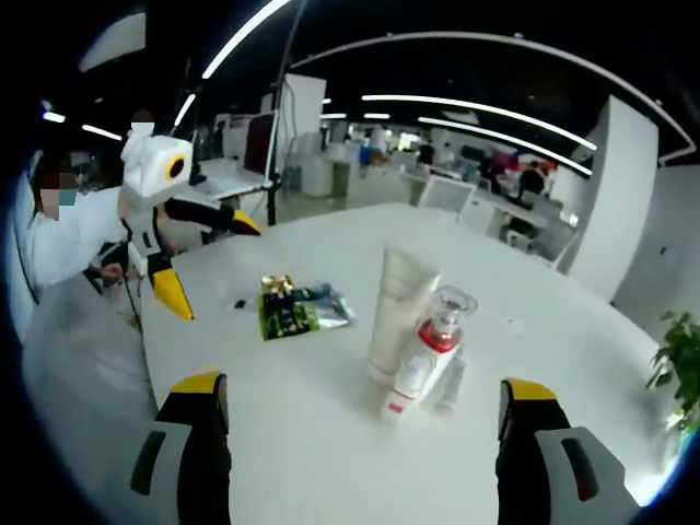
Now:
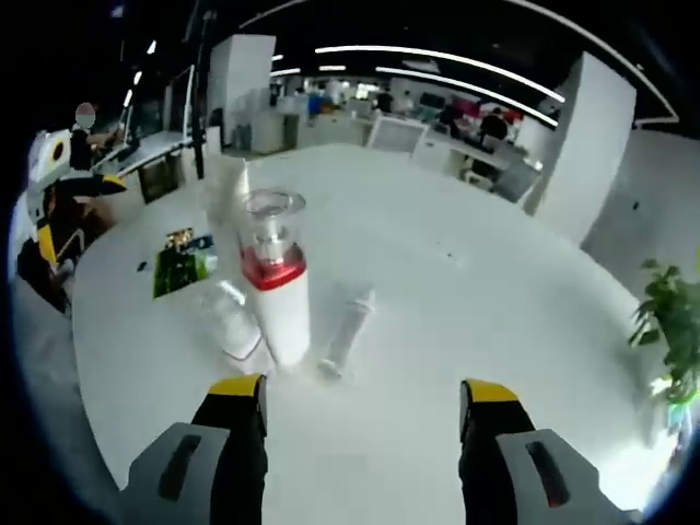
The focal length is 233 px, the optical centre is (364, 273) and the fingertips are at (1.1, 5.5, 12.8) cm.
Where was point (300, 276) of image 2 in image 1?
[456, 346]
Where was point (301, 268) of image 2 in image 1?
[457, 339]
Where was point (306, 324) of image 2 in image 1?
[439, 375]
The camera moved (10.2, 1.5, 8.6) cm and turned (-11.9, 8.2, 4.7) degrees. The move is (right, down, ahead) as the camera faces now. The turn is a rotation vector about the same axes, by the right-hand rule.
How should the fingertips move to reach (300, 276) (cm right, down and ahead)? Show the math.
Same point in image 1: (456, 346)
Lens distortion: too large to triangulate
Depth ~ 14.3 cm
Right of the camera ~ -4.1 cm
Down from the camera ~ 0.1 cm
From the fingertips = (right, down, depth) - fingertips = (-4.1, 0.1, 14.3) - (1.1, 5.5, 12.8) = (-5.2, -5.4, 1.5) cm
Between the fingers? no
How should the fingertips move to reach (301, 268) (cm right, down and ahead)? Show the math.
Same point in image 1: (457, 339)
Lens distortion: too large to triangulate
Depth ~ 14.3 cm
Right of the camera = (x - centre x) * depth / focal length = (301 - 364) * 14.3 / 233 = -3.9 cm
Down from the camera = (y - centre y) * depth / focal length = (268 - 273) * 14.3 / 233 = -0.3 cm
From the fingertips = (right, down, depth) - fingertips = (-3.9, -0.3, 14.3) - (1.1, 5.5, 12.8) = (-5.0, -5.8, 1.5) cm
Between the fingers? no
